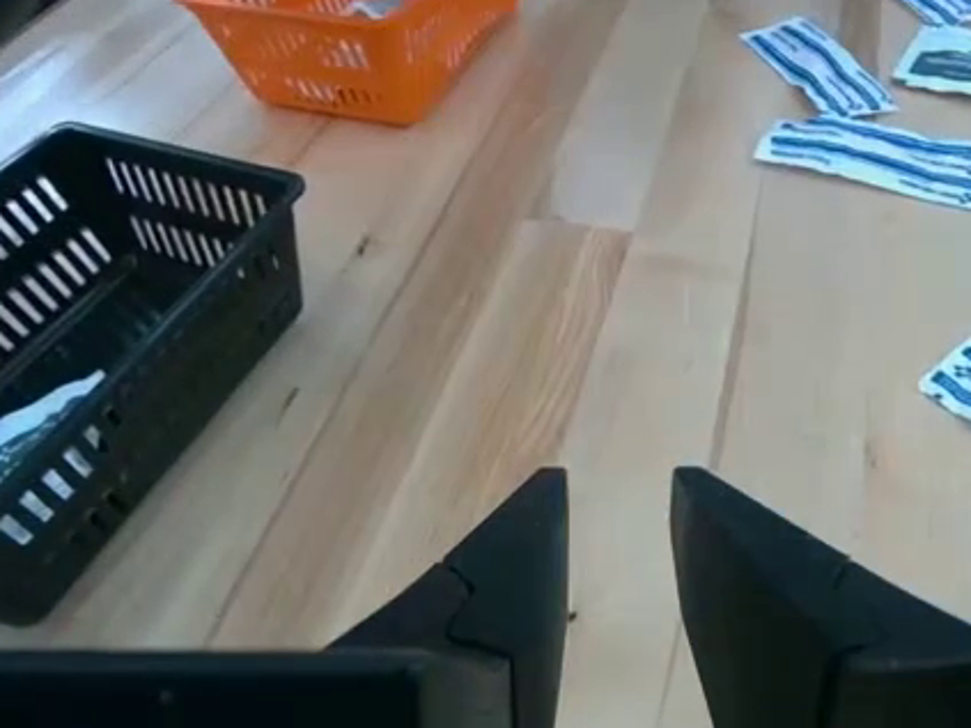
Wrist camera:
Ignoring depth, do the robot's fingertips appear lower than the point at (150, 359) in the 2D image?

Yes.

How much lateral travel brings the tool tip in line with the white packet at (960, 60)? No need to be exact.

Just about 180 mm right.

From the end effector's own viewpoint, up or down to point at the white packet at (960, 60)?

Up, in its own frame.

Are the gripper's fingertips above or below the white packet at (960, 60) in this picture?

In the picture, the gripper's fingertips are below the white packet at (960, 60).

